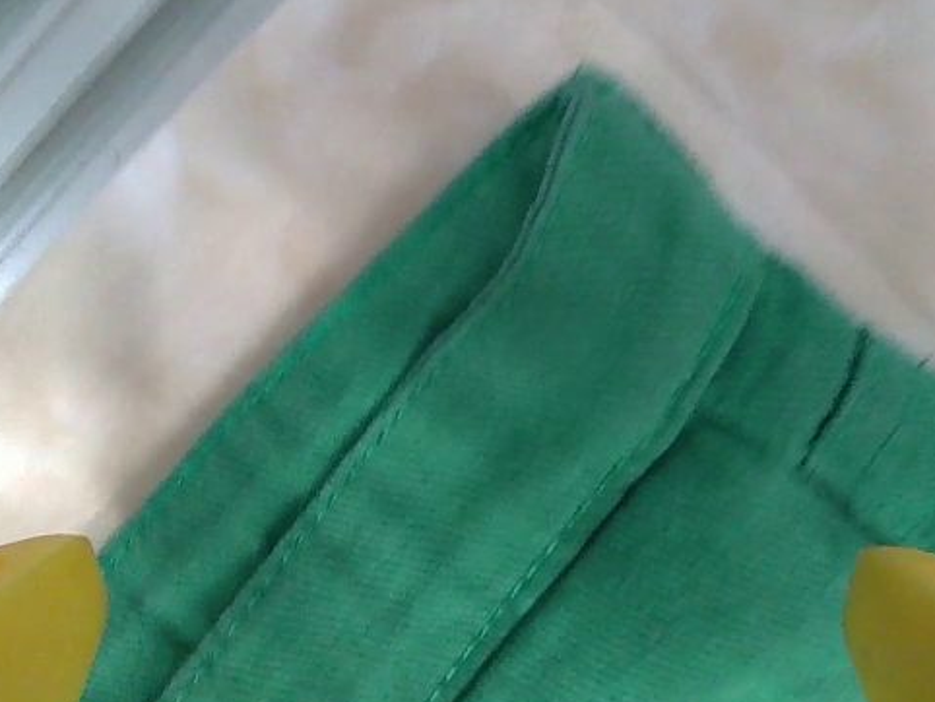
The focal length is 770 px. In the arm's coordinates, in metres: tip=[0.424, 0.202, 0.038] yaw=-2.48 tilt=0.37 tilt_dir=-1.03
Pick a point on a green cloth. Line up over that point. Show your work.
Green cloth: pixel (546, 507)
Where the gripper would land: (470, 524)
Error right in the image ~ 0.011 m
Error up in the image ~ 0.003 m
Image right, in the arm's axes = (cos(yaw), sin(yaw)) = (cos(-2.48), sin(-2.48)) = (-0.789, -0.614)
Image up, in the arm's axes = (-sin(yaw), cos(yaw)) = (0.614, -0.789)
Move = error right * image right + error up * image up = 0.011 * (-0.789, -0.614) + 0.003 * (0.614, -0.789) = (-0.007, -0.009) m
Target = tip + move = (0.424, 0.202) + (-0.007, -0.009) = (0.417, 0.193) m
Length of the move = sqrt((-0.007)**2 + (-0.009)**2) = 0.011 m
Lined up already (within 0.02 m)? 0.011 < 0.02, so yes
